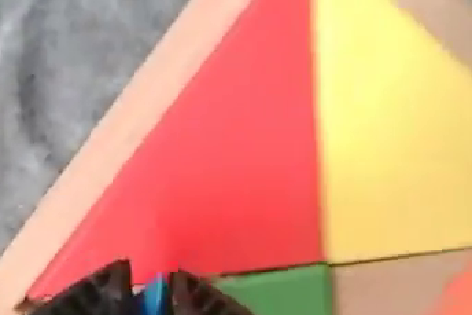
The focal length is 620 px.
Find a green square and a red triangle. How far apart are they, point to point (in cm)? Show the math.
Green square: at (292, 300), depth ≈ 14.3 cm
Red triangle: at (216, 197), depth ≈ 13.7 cm
Offset in the image plane ≈ 3.0 cm
Depth offset = 14.3 − 13.7 = 0.6 cm
Total distance = √(offset in the image plane² + depth offset²) = √(3.0² + 0.6²) = 3.1 cm
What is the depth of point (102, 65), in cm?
13.7
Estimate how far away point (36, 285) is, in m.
0.142
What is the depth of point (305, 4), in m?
0.126
